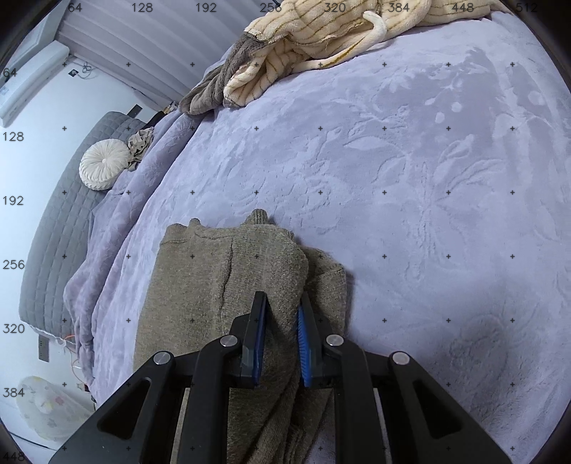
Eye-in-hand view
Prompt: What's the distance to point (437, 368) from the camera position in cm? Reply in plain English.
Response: It's 7.5 centimetres away.

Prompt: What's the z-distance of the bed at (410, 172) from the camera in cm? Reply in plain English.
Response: That's 11.9 centimetres.

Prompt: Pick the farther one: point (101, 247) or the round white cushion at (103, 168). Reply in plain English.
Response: I think the round white cushion at (103, 168).

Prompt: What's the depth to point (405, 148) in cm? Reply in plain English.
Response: 12.5 centimetres.

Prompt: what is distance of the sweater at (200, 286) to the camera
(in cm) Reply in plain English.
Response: 16.0 centimetres from the camera.

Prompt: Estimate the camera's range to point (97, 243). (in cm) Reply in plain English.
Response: 84.3 centimetres, roughly.

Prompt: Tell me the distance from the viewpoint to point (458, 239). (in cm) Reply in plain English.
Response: Approximately 9.0 centimetres.

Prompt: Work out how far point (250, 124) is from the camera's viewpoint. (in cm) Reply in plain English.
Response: Its depth is about 25.1 centimetres.

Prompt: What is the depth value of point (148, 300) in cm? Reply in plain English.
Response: Its depth is about 18.7 centimetres.

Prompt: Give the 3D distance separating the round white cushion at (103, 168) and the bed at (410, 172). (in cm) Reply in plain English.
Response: I get 146.1 centimetres.

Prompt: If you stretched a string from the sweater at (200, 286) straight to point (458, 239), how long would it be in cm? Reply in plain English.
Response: I get 17.7 centimetres.

